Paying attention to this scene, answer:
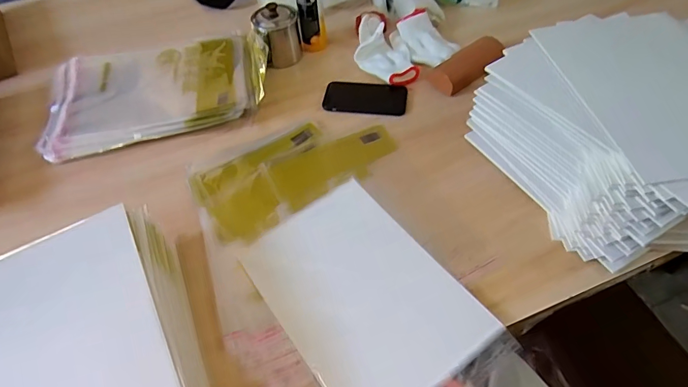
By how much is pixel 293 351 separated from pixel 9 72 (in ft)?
2.793

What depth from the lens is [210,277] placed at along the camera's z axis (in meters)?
0.549

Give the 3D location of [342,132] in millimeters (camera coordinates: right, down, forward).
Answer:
(-2, -106, 704)

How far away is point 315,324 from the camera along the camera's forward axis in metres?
0.503

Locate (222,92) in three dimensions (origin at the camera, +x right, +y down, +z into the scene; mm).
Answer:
(-217, -180, 728)

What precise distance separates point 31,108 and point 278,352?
72.2 cm

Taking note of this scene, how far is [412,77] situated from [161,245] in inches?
20.30

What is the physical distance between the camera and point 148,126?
70.7 centimetres

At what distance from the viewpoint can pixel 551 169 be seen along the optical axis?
0.547 m

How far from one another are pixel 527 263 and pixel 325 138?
366 mm

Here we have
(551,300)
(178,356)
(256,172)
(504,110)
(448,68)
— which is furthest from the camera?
(448,68)

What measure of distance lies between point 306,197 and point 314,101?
0.209 m

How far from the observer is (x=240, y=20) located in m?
0.951

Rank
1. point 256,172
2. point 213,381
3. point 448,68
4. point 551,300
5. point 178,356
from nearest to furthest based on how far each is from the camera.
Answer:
point 178,356, point 213,381, point 551,300, point 256,172, point 448,68

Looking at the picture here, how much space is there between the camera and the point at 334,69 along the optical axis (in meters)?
0.800

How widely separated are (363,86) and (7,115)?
2.248 ft

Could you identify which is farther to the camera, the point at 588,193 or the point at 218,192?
the point at 218,192

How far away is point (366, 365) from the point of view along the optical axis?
0.474 metres

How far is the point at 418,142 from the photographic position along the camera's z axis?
67.8 centimetres

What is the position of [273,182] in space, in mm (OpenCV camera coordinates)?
(-111, -17, 640)

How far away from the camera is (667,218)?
44.2 centimetres

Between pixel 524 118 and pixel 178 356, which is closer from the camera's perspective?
pixel 178 356
